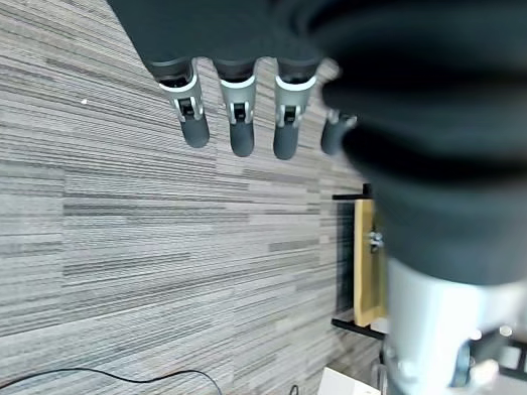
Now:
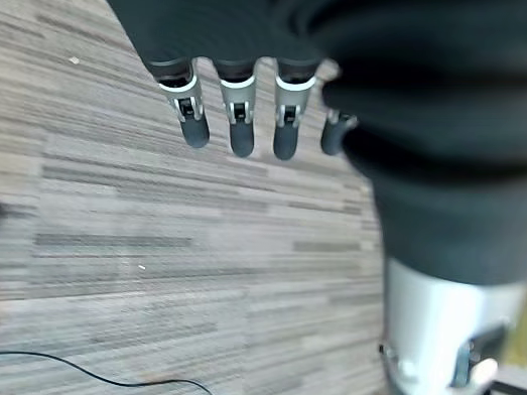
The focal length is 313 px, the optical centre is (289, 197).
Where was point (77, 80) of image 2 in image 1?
[87, 120]
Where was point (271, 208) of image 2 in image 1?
[252, 217]
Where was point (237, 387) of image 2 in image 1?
[228, 368]
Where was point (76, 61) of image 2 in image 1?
[85, 102]
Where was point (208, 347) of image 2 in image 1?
[205, 340]
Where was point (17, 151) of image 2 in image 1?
[41, 194]
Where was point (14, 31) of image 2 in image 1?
[27, 77]
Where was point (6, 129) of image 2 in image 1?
[29, 174]
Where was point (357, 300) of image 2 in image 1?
[316, 285]
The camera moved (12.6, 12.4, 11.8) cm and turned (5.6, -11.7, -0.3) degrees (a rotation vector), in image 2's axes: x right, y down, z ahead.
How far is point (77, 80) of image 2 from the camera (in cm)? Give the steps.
In image 1: (87, 120)
Lens distortion: small
With the camera's turn undone = (87, 120) rotated by (-5.6, 11.7, 0.3) degrees = (171, 157)
Disparity in x = 171 - 77 = 94 px
Pixels from centre = 171 - 289 = -118 px
Depth = (focal length * move right - pixels from centre * move ahead) / disparity = (313 * 12.6 - (-118) * 11.8) / 94 = (3943.8 - (-1392.4)) / 94 = 5336.2 / 94 = 56.8 cm
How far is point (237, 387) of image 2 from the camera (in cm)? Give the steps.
In image 1: (228, 368)
Lens distortion: small
With the camera's turn undone = (228, 368) rotated by (-5.6, 11.7, 0.3) degrees = (290, 406)
Disparity in x = 290 - 237 = 53 px
Pixels from centre = 290 - 289 = 1 px
Depth = (focal length * move right - pixels from centre * move ahead) / disparity = (313 * 12.6 - 1 * 11.8) / 53 = (3943.8 - 11.8) / 53 = 3932 / 53 = 74.2 cm
